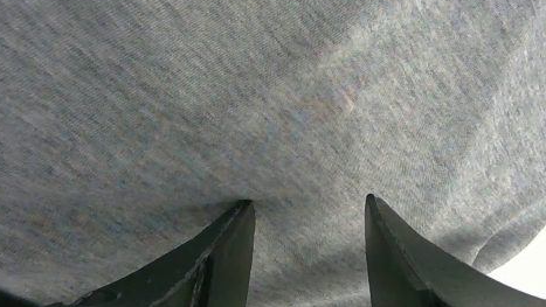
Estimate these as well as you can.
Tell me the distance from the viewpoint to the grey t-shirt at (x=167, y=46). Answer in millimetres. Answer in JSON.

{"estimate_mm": 114}

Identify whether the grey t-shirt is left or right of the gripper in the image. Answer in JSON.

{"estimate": "left"}

